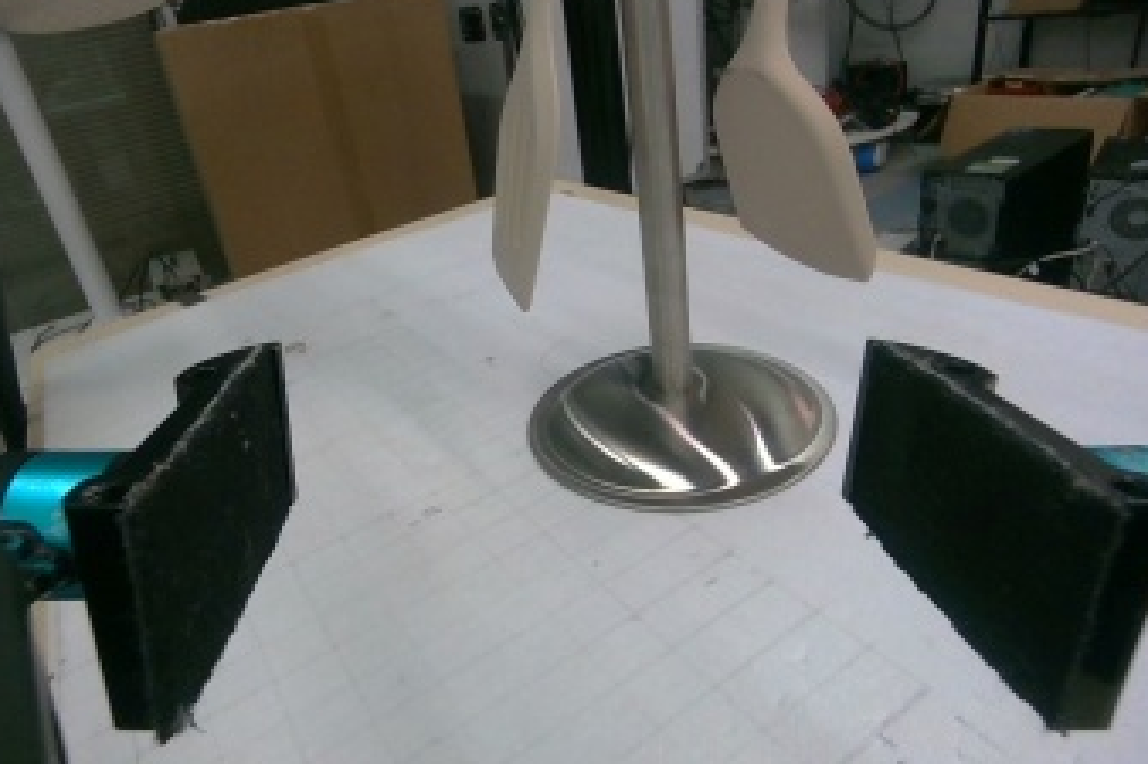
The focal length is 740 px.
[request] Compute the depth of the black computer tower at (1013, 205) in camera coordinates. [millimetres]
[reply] 1465 mm
